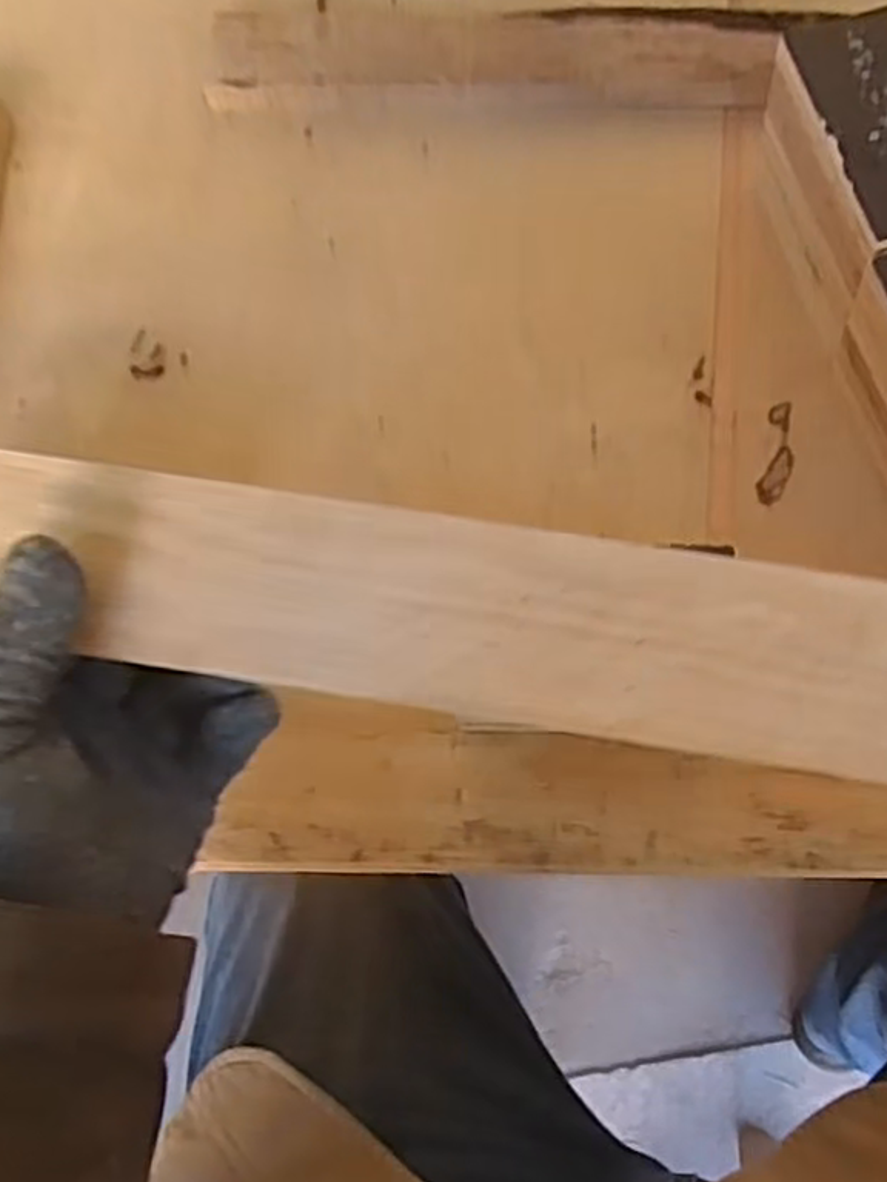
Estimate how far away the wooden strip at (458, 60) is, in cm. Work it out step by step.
Edge pixels: (212, 50), (773, 64)
True span ≈ 30.7 cm
Apparent span = √((773 - 212)² + (64 - 50)²) = 561 px
Focal length ≈ 1030 px
Distance = focal length · true span / apparent span = 1030 · 30.7 / 561 = 56.4 cm
